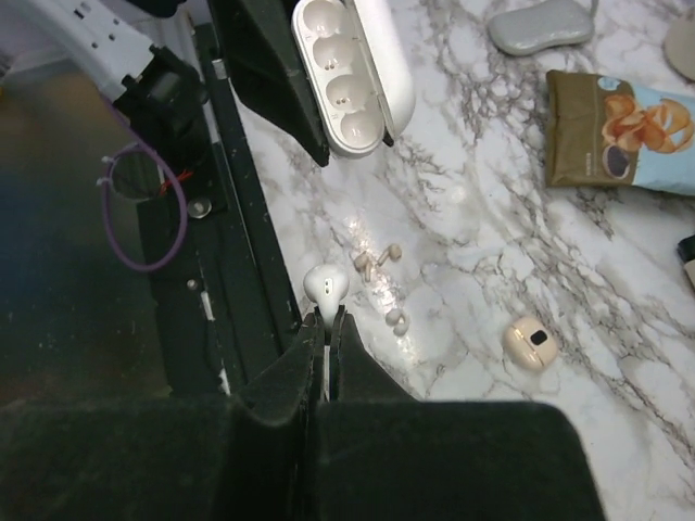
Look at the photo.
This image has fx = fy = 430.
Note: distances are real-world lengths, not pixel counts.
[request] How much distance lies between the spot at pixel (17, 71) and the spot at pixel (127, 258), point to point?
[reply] 0.398 meters
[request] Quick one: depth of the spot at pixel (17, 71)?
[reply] 0.645 meters
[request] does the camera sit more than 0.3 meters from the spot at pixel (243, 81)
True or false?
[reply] false
